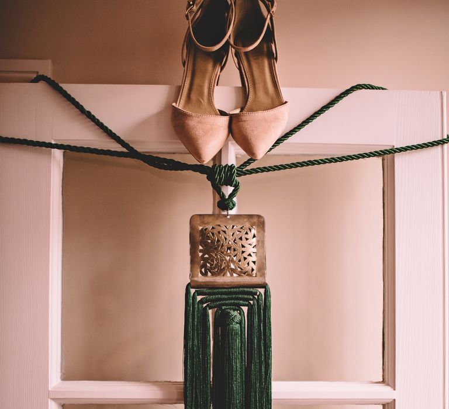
If you measured straight from the rope knot at pixel (224, 180) to the pointed shoe toe at pixel (200, 132) with a ruler, what would you get?
Answer: roughly 8.0 cm
What gripper opening do I need for the pointed shoe toe at pixel (200, 132)?
Answer: roughly 6.5 cm
The square wooden pendant width?
Answer: roughly 11.2 cm
Would a ruler show the wall-hanging tassel ornament as wider than 20 cm? True or false?
Answer: false
How wide should I open the fingers to get around the rope knot at pixel (224, 180)?
Answer: roughly 4.2 cm
Check which is bigger: the rope knot at pixel (224, 180) or the pointed shoe toe at pixel (200, 132).
Answer: the pointed shoe toe
